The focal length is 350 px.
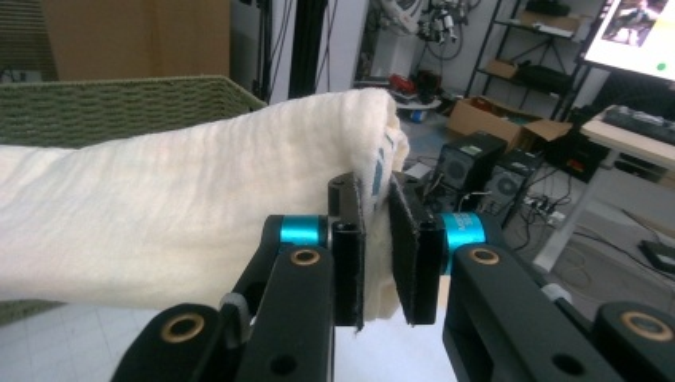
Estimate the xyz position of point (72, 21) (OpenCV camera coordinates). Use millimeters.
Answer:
(-1076, -687, 1396)

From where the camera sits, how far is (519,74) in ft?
8.679

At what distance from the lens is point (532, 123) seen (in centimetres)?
235.1

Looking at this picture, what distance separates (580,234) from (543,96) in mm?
1510

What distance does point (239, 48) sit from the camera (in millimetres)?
2213

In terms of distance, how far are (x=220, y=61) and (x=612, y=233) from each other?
2313 millimetres

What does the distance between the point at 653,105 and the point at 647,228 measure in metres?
0.762

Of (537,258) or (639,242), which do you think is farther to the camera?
(639,242)

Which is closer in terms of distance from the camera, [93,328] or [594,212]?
[93,328]

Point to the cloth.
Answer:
[183,215]

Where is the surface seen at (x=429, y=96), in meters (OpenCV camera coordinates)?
(0.806, -0.826, 3.032)

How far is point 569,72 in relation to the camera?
265.4 centimetres

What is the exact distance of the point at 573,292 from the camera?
142.8 centimetres

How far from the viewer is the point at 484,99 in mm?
2705

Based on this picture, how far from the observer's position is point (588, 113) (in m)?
2.314

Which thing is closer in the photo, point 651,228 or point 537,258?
point 537,258

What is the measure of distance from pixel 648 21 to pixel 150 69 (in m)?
2.022

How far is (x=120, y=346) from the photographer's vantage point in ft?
0.945
